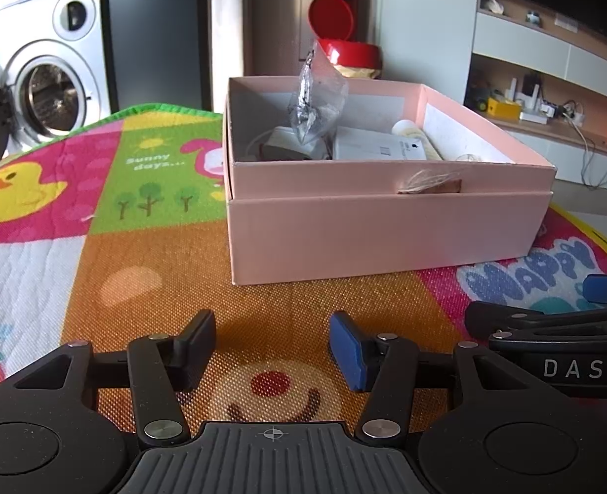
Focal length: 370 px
<question>I want to know how far point (154, 86) is from the camera. A rough figure will do. Use a full sentence.</question>
<answer>The estimated depth of point (154, 86) from the camera is 1077 mm.</answer>
<question>the depth at point (258, 309)? A rough figure will do. Use a full sentence.</question>
<answer>Judging by eye, point (258, 309) is 180 mm from the camera.</answer>
<question>Which one is deeper in the image, point (546, 325) or point (489, 279)? Use a full sentence.</question>
<answer>As for point (489, 279) and point (546, 325), the farther away is point (489, 279).</answer>
<question>Depth check: is point (379, 321) in front of point (244, 417) from the camera's point of view? True or false?</question>
<answer>False</answer>
<question>What's the depth to point (366, 179)? A rough figure will do. Use a full sentence.</question>
<answer>Judging by eye, point (366, 179) is 167 mm from the camera.</answer>
<question>How much distance lies between point (154, 86) and point (489, 279), point to point? A rough figure will do. Use a full sentence.</question>
<answer>The straight-line distance between point (154, 86) and point (489, 279) is 1195 mm.</answer>
